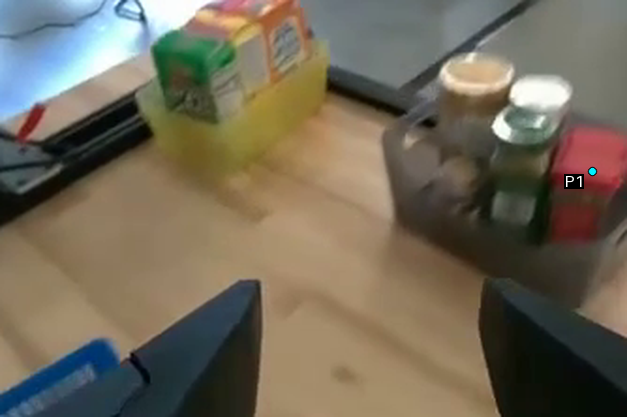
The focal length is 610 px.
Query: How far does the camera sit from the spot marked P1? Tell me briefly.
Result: Estimated at 430mm.
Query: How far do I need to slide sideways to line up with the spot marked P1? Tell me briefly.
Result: Something like 174mm to the right.
